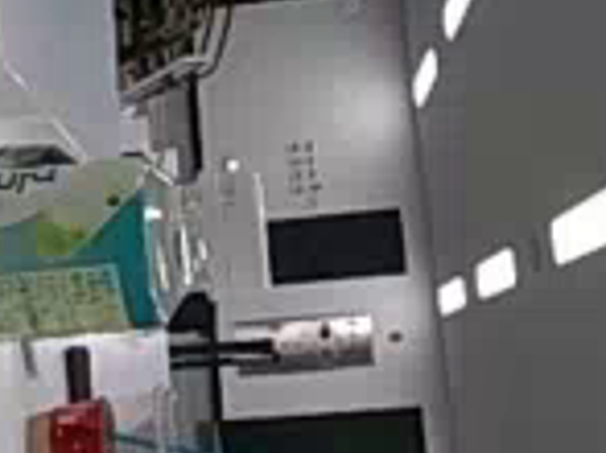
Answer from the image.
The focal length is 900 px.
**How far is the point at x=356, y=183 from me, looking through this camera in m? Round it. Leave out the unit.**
8.1

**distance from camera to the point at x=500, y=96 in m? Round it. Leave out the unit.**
6.6

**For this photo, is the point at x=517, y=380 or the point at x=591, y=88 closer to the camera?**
point at x=591, y=88

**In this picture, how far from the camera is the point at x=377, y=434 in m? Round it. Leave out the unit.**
8.1

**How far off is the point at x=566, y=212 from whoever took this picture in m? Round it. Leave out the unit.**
5.5

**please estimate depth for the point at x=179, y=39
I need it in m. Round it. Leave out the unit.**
3.9

